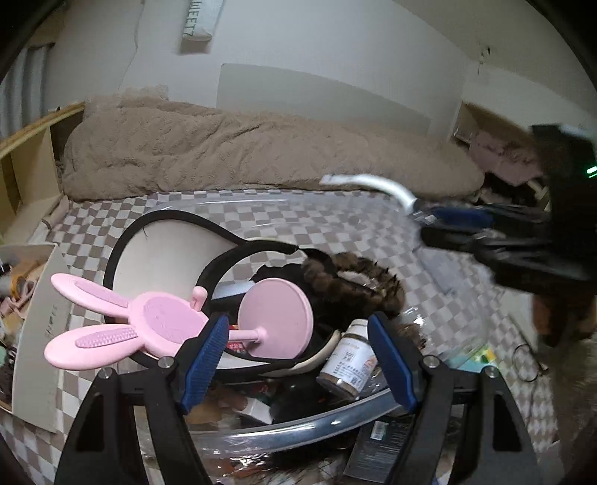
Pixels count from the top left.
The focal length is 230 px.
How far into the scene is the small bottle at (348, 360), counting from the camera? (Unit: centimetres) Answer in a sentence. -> Measured from the camera, the small bottle at (348, 360) is 21.1 centimeters away.
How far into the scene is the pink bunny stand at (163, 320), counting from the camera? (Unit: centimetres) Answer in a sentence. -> The pink bunny stand at (163, 320) is at a depth of 15.1 centimeters.
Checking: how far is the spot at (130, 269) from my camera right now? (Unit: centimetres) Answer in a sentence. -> Measured from the camera, the spot at (130, 269) is 16.3 centimeters away.
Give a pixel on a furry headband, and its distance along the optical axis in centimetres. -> (354, 284), 30.6 centimeters
